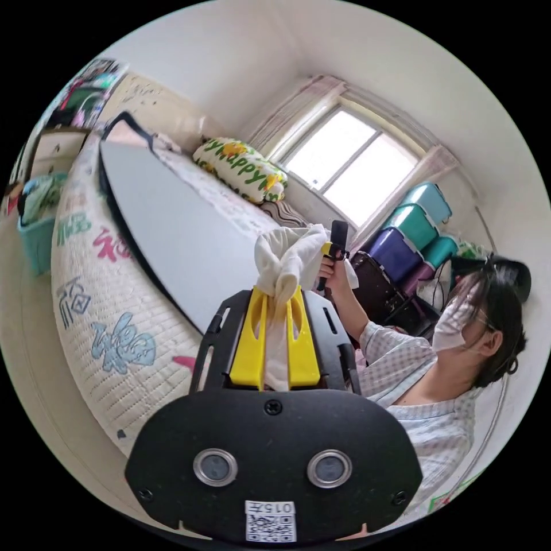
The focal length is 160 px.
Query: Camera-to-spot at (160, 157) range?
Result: Roughly 835 mm
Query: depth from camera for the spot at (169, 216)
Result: Roughly 389 mm
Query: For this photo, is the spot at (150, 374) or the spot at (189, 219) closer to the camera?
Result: The spot at (150, 374)
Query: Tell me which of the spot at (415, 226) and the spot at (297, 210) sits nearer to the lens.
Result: The spot at (415, 226)
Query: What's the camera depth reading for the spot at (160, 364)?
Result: Roughly 160 mm
